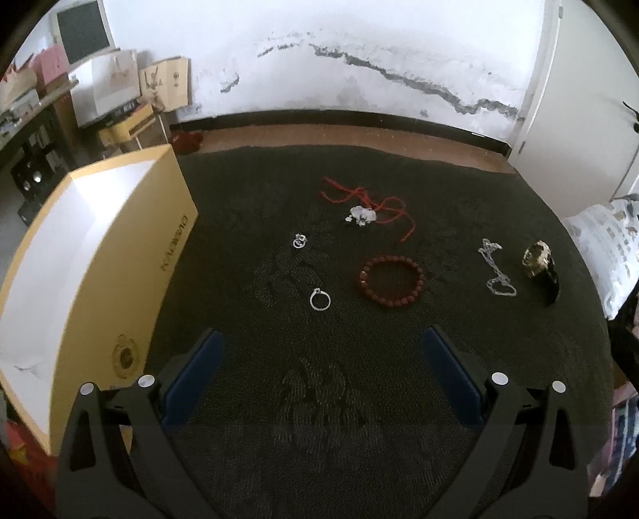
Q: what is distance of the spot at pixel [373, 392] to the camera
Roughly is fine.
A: Somewhere near 0.18 meters.
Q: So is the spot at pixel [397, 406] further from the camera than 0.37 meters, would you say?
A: no
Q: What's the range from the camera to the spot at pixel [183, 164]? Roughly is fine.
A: I'd say 0.37 meters.
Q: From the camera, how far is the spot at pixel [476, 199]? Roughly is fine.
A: 0.33 meters or so.
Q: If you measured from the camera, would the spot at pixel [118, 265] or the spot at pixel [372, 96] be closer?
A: Going with the spot at pixel [118, 265].
